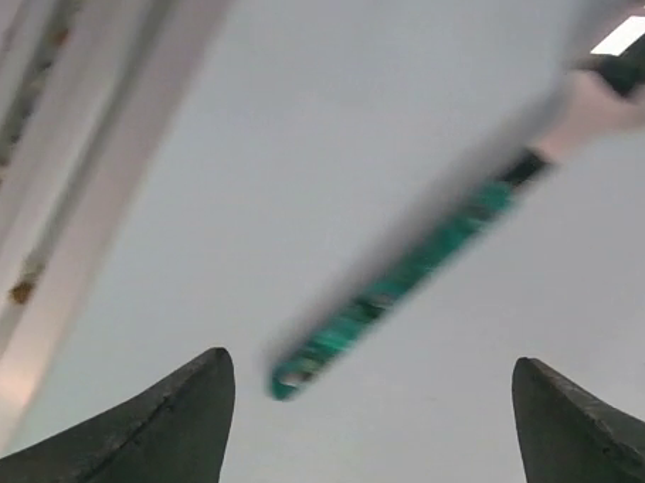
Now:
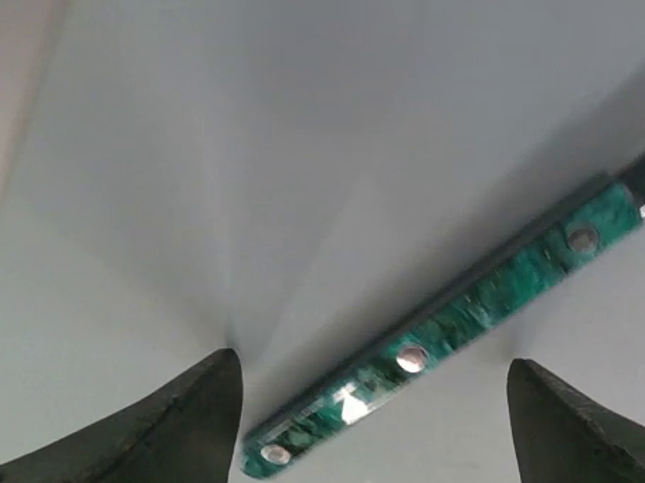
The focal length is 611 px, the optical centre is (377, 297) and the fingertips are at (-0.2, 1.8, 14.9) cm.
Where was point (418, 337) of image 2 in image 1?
[386, 283]
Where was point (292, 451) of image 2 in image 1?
[302, 375]
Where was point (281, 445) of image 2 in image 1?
[293, 371]
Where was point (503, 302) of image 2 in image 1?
[438, 258]
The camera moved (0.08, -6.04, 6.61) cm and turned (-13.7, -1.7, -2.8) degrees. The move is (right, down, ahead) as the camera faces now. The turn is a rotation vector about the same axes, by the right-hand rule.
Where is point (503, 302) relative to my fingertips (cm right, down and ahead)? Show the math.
Same point in image 1: (438, 258)
Lens distortion: small
Corrected for the turn = (438, 258) rotated by (13.7, 1.7, 2.8) degrees = (465, 109)
Shift in y = 109 - 302 = -193 px
Pixels from centre = 109 - 297 = -188 px
Depth = (focal length * move down - pixels from centre * move ahead) / shift = (611 * (-6.04) - (-188) * 6.61) / (-193) = (-3690.44 - (-1242.68)) / (-193) = -2447.76 / (-193) = 12.7 cm
Right of the camera = (x - centre x) * depth / focal length = (503 - 377) * 12.7 / 611 = 2.6 cm
Down from the camera = (y - centre y) * depth / focal length = (302 - 297) * 12.7 / 611 = 0.1 cm
From the fingertips = (right, down, depth) - fingertips = (2.6, 0.1, 12.7) - (-0.2, 1.8, 14.9) = (2.8, -1.7, -2.2) cm
Between the fingers? no
